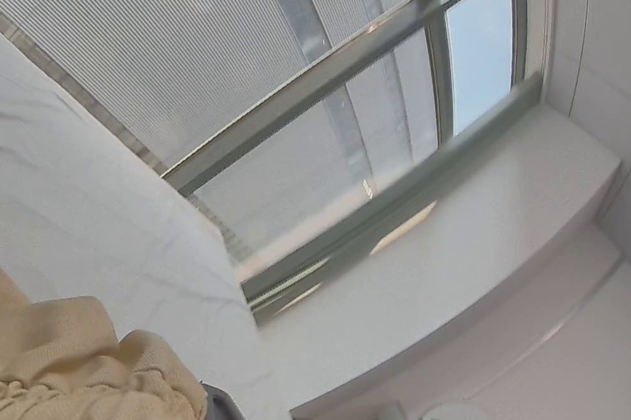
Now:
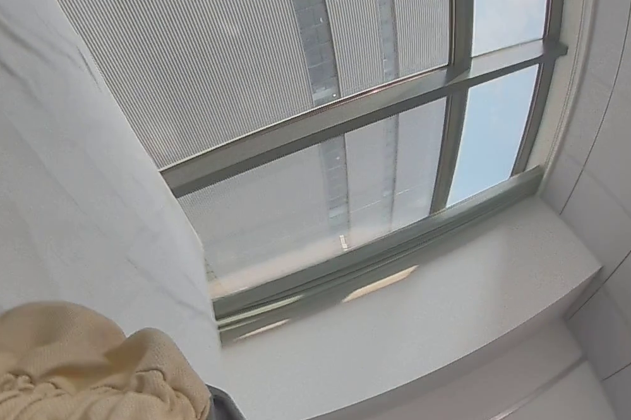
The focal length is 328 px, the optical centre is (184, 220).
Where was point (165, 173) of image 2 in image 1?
[172, 173]
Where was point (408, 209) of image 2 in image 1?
[422, 141]
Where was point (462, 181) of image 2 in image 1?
[463, 106]
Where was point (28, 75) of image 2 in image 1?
[15, 143]
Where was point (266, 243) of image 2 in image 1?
[284, 213]
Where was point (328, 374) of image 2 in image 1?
[372, 326]
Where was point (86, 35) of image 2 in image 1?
[60, 70]
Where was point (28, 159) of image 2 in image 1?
[36, 221]
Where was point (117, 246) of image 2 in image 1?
[134, 266]
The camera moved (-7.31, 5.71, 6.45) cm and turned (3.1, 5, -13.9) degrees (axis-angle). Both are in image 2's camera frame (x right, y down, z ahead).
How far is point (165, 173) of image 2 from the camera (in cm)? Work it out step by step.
In image 1: (172, 173)
Lens distortion: small
Corrected for the turn = (172, 173) rotated by (-3.1, -5, 13.9) degrees = (153, 186)
Shift in y = 186 − 173 = 13 px
Pixels from centre = 186 − 220 = -34 px
Depth = (focal length × move down − pixels from centre × move ahead) / shift = (328 × 5.71 − (-34) × 6.45) / 13 = (1872.88 − (-219.3)) / 13 = 2092.18 / 13 = 160.9 cm
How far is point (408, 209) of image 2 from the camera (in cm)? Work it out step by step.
In image 1: (422, 141)
Lens distortion: too large to triangulate
Depth by eye ≈ 197.3 cm
